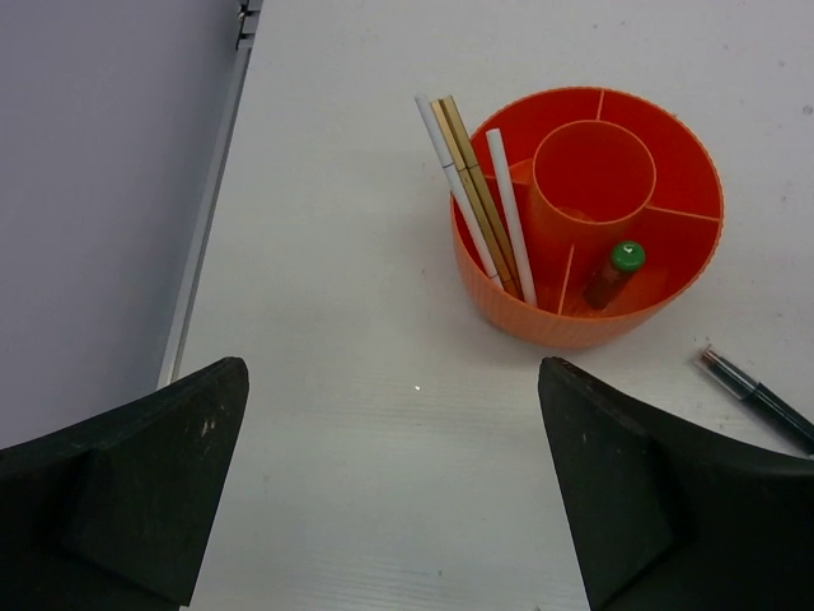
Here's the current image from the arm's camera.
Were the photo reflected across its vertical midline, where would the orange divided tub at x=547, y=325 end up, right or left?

Left

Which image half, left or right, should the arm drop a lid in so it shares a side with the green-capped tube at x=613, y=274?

Right

